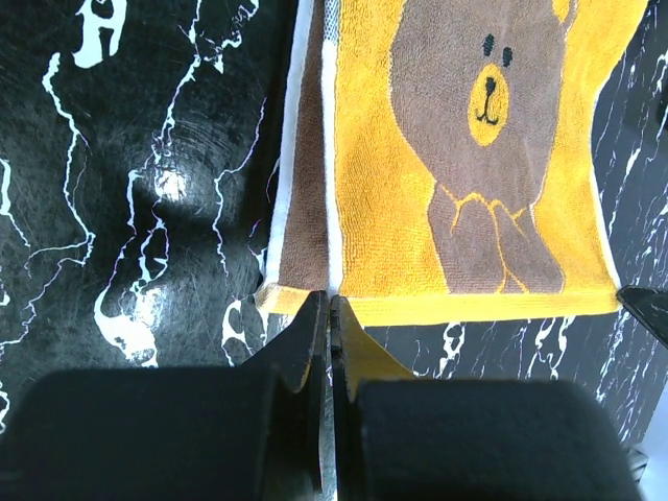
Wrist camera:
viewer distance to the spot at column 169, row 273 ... 6.9 in
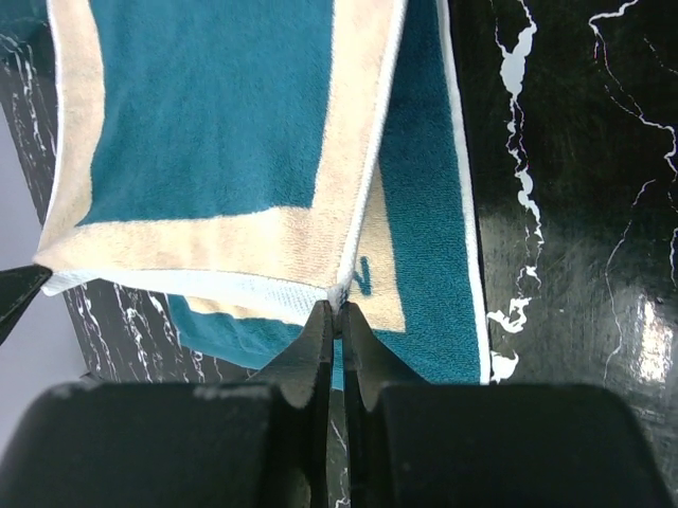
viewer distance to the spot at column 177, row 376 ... 19.7 in
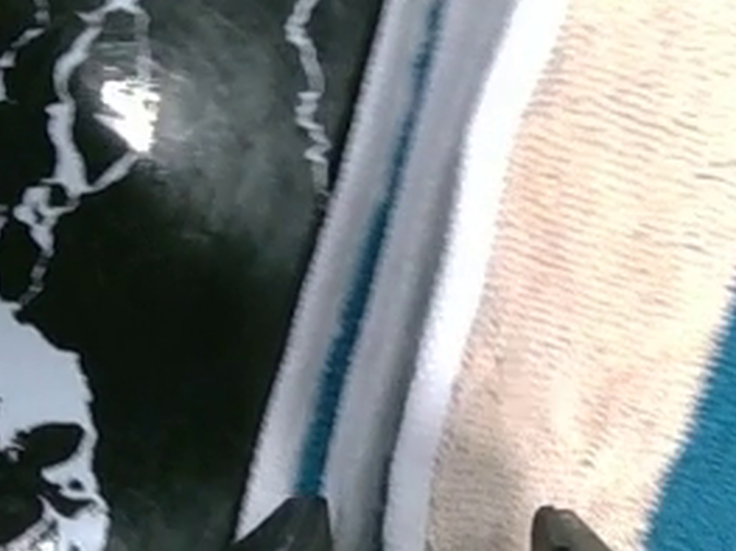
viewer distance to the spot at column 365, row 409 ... 6.3 in
